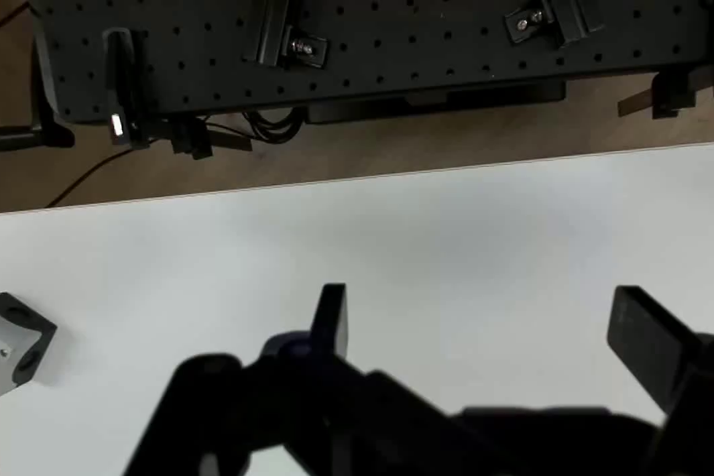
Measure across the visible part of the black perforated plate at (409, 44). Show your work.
Actual span ≈ 62.6 cm
Edges: (43, 61), (710, 61)
Apparent span = 710 − 43 = 667 px
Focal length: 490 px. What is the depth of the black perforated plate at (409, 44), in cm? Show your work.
Distance = focal length × actual span / apparent span = 490 × 62.6 / 667 = 46.0 cm
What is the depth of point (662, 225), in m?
0.460
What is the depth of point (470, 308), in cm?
49.5
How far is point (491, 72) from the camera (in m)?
0.448
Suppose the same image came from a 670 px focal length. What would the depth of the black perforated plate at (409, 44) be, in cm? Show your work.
Distance = focal length × actual span / apparent span = 670 × 62.6 / 667 = 62.9 cm
